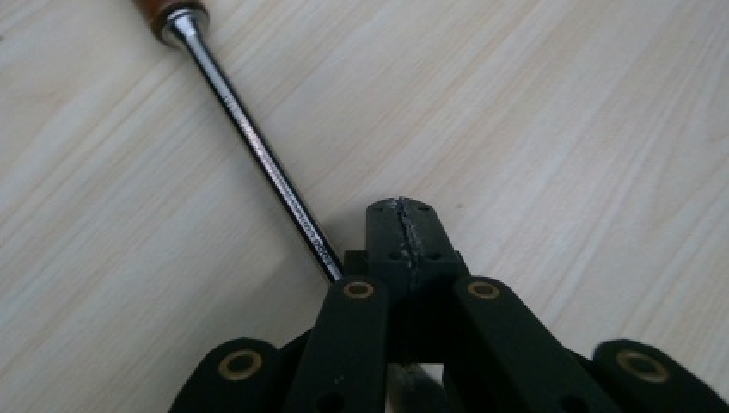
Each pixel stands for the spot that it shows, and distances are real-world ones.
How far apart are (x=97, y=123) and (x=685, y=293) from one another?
0.647 feet

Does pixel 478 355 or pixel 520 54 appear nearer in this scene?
pixel 478 355

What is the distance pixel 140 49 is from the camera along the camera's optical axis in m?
0.119

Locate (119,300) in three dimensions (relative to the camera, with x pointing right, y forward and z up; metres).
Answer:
(-0.071, 0.107, -0.027)

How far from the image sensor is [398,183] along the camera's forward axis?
0.120 metres

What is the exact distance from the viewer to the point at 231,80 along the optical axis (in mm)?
121

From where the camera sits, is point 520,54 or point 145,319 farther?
point 520,54

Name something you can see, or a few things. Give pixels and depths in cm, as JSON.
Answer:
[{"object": "chrome shaft", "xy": [258, 150], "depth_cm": 11.1}]

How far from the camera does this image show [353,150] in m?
0.121

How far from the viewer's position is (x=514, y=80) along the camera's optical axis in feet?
0.428

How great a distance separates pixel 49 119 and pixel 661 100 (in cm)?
20.5

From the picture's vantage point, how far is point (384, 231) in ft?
0.285

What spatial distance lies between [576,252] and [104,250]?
0.147 m

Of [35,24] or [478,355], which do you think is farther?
[35,24]

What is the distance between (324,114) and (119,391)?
100 millimetres

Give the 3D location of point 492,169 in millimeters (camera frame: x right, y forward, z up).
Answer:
(43, 124, 12)

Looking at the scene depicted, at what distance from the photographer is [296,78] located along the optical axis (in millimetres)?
123

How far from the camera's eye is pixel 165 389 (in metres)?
0.105
